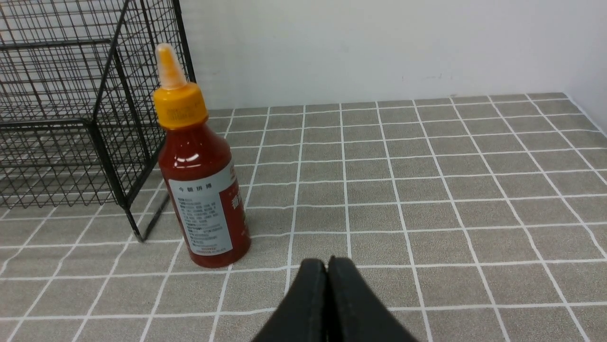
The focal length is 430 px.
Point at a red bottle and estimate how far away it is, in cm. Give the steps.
Location: (195, 158)
Edge pixels: (157, 46), (229, 263)
Span in pixels = sqrt((229 - 157)^2 + (263 - 46)^2) = 229 px
Physical span: about 17.4 cm
Depth = focal length * physical span / span in pixels = 430 * 17.4 / 229 = 32.7 cm
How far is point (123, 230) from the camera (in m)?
0.402
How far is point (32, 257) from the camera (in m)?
0.379
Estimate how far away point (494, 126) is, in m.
0.507
